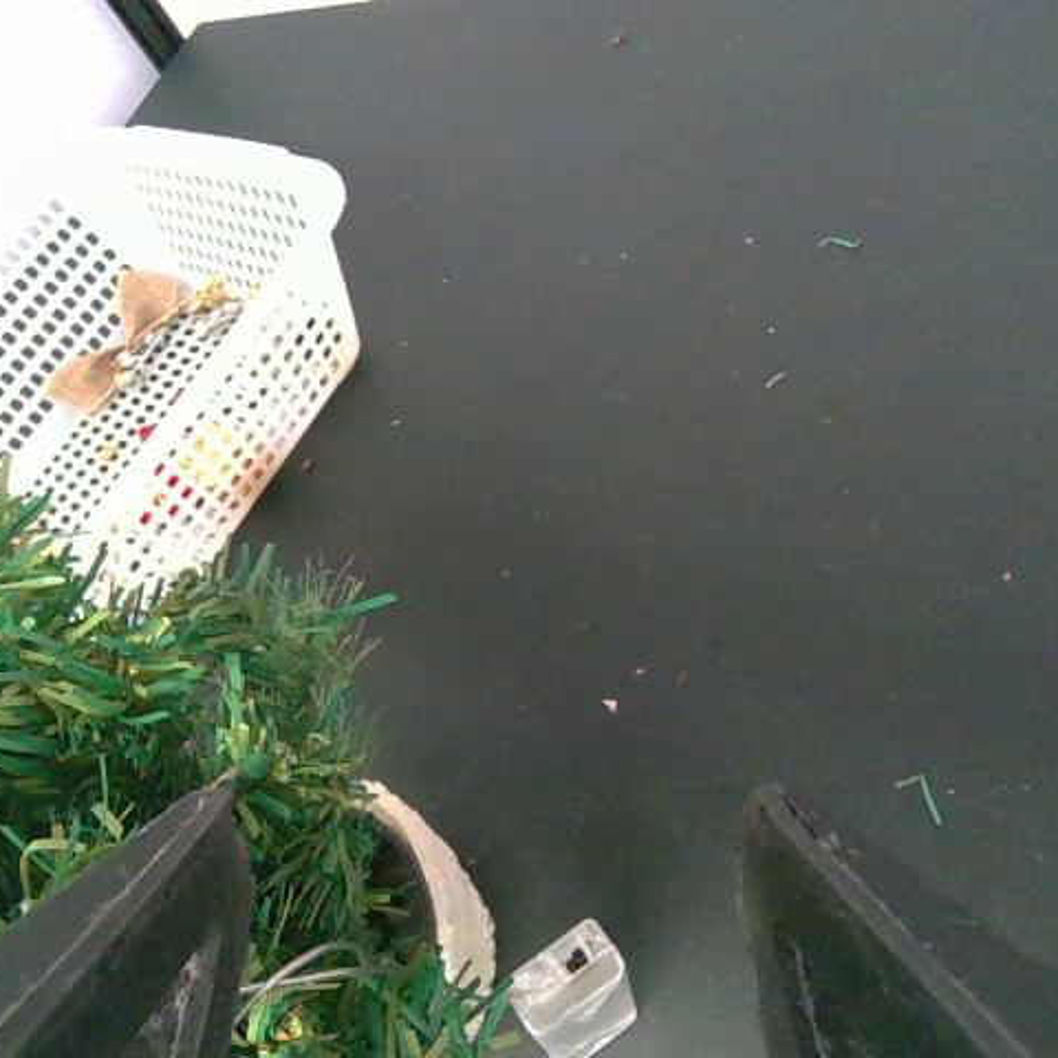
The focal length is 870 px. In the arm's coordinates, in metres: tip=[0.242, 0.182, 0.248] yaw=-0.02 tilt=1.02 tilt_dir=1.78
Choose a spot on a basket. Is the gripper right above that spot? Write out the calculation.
Basket: pixel (157, 474)
Where the gripper would land: (740, 964)
Gap right in the image ≈ -0.210 m
Gap up in the image ≈ 0.193 m
Image right, in the arm's axes = (cos(yaw), sin(yaw)) = (cos(-0.02), sin(-0.02)) = (1.000, -0.020)
Image up, in the arm's axes = (-sin(yaw), cos(yaw)) = (0.020, 1.000)
Move = gap right × image right + gap up × image up = -0.210 × (1.000, -0.020) + 0.193 × (0.020, 1.000) = (-0.206, 0.197) m
New position = tip + move = (0.242, 0.182) + (-0.206, 0.197) = (0.036, 0.379) m
Distance to move = √((-0.206)² + 0.197²) = 0.285 m
Lined up (within 0.02 m)? 0.285 ≥ 0.02, so no
